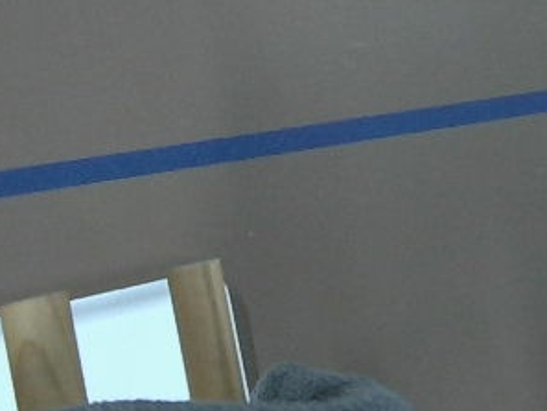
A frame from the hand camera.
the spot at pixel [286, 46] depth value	14 in
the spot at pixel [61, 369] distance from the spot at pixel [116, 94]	7 in
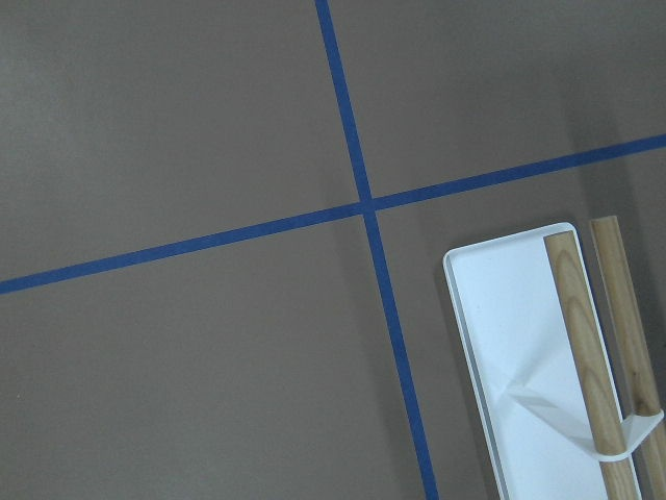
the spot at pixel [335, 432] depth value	15 in
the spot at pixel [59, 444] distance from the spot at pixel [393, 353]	11 in
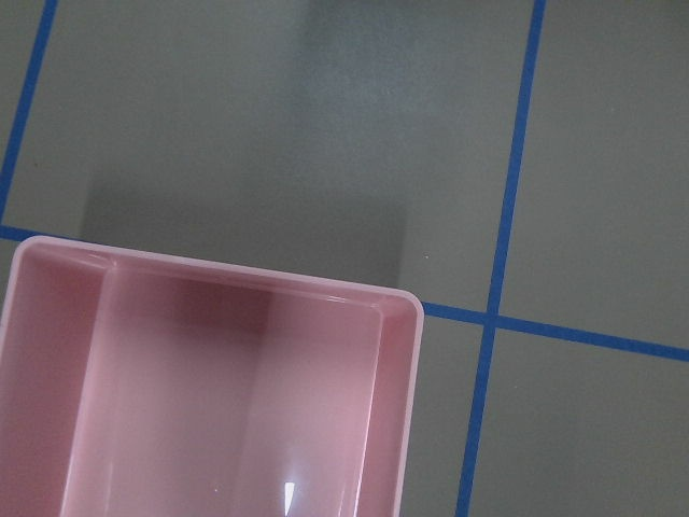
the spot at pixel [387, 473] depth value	13 in
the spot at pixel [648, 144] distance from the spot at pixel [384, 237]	10 in
